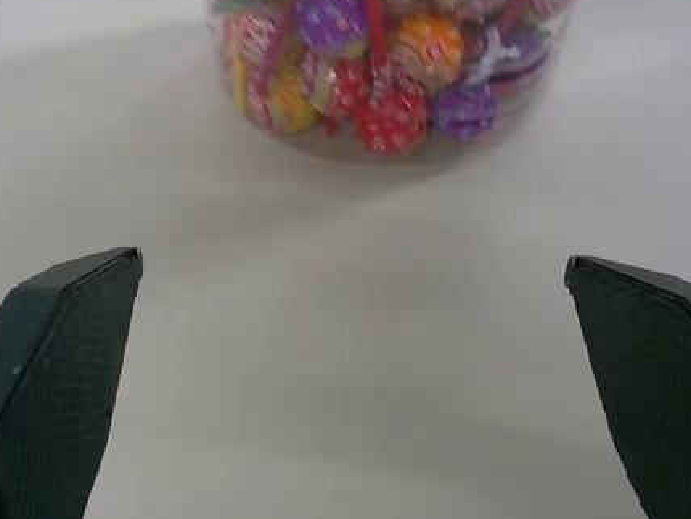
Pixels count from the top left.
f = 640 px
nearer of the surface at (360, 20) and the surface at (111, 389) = surface at (111, 389)
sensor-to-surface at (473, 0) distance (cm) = 17.1
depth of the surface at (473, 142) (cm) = 20.9
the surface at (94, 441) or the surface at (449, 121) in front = surface at (94, 441)
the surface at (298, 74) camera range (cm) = 19.8
